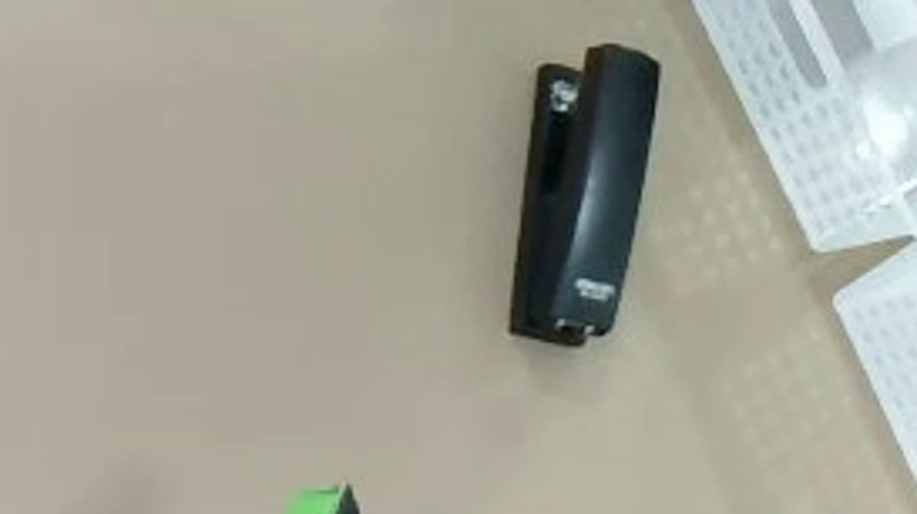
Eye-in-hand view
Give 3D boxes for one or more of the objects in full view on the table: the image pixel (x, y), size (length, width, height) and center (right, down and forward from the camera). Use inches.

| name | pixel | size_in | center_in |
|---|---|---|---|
| black stapler | [592, 125] | [4.6, 1.3, 2.1] | [1.8, -0.9, 18.8] |

